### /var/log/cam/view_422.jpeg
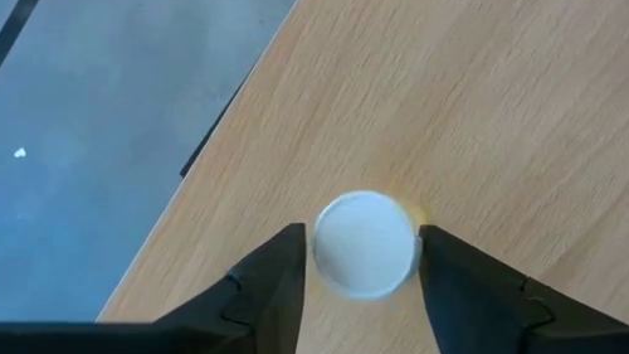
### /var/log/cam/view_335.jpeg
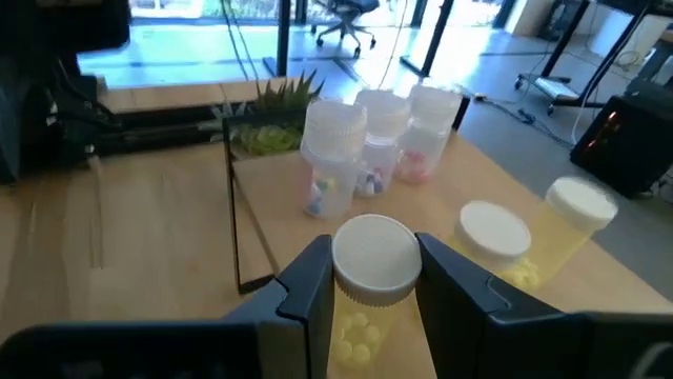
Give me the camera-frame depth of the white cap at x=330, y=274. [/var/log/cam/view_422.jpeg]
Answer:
Approximately 0.098m.
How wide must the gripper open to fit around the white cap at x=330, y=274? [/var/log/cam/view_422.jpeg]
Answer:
Just about 0.025m.
